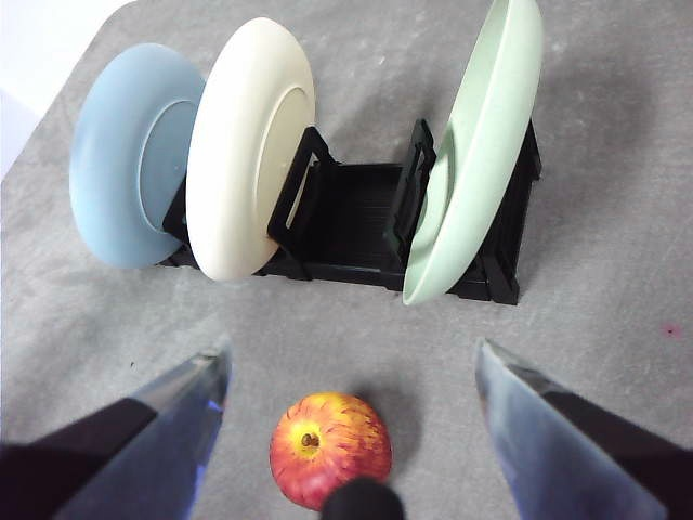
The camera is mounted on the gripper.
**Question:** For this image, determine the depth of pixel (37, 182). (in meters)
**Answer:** The distance between the lens and pixel (37, 182) is 0.734 meters.

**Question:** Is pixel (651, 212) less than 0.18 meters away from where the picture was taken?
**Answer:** no

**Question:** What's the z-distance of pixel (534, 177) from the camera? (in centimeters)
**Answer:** The depth of pixel (534, 177) is 38.1 centimeters.

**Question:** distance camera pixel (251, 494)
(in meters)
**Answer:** From where the picture was taken, pixel (251, 494) is about 0.365 meters away.

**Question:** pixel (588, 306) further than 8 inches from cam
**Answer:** yes

